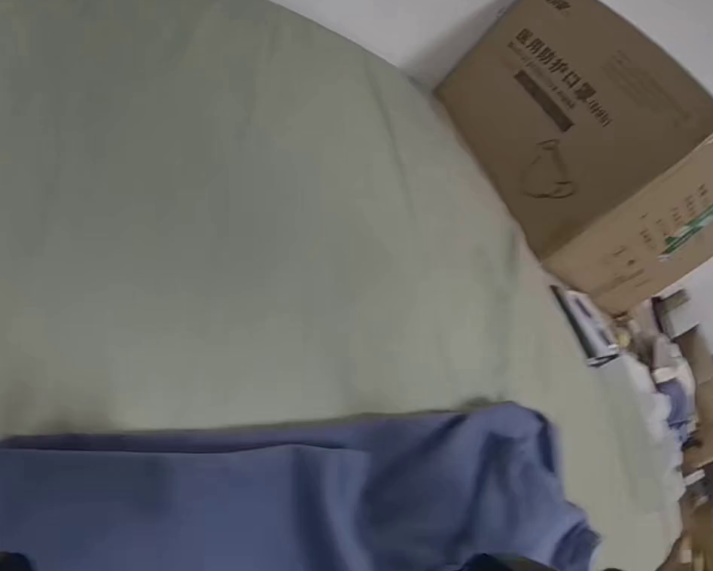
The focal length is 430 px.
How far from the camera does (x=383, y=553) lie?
0.23m

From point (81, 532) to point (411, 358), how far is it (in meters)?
0.27

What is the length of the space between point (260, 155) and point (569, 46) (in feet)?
2.77

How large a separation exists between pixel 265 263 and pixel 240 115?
0.19 meters

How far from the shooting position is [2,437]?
13.4 cm

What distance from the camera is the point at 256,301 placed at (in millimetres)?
278

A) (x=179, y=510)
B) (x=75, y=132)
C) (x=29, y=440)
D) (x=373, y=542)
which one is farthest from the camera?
(x=75, y=132)

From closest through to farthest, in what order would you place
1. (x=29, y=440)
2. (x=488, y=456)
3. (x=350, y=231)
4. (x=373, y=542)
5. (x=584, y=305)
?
1. (x=29, y=440)
2. (x=373, y=542)
3. (x=488, y=456)
4. (x=350, y=231)
5. (x=584, y=305)

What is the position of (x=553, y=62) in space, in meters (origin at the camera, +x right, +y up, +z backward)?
(0.468, 0.512, -0.854)

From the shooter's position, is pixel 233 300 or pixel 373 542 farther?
pixel 233 300

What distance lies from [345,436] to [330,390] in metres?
0.03

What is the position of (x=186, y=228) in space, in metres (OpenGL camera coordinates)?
(-0.114, 0.041, -0.275)

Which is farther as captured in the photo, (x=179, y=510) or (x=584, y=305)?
(x=584, y=305)

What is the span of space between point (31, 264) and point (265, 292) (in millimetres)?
152

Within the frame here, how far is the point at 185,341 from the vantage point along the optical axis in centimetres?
22.7

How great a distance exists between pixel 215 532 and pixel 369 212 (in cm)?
34.2

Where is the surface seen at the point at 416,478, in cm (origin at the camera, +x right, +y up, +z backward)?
(4.6, -13.0, -27.4)

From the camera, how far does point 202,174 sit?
31.9 centimetres

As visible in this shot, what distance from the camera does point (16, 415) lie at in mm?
144

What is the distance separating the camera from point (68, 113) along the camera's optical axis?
26.8 cm

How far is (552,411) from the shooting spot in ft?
1.62

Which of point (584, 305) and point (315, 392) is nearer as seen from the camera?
point (315, 392)

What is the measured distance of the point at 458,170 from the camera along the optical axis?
2.527 ft
